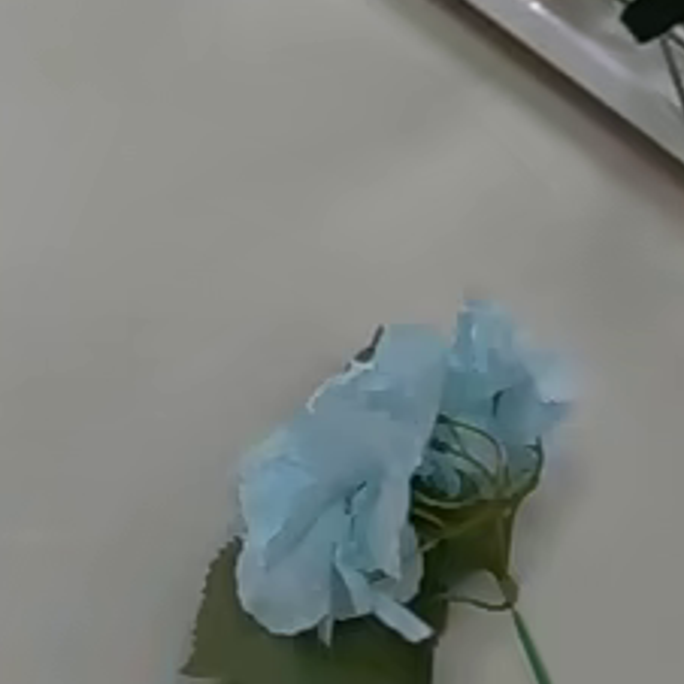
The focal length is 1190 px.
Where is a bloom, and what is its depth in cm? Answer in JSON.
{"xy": [328, 519], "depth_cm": 37.6}
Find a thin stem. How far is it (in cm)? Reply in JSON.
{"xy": [543, 679], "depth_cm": 44.3}
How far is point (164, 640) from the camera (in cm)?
38.2
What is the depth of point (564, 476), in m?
0.518
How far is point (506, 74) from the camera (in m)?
0.712
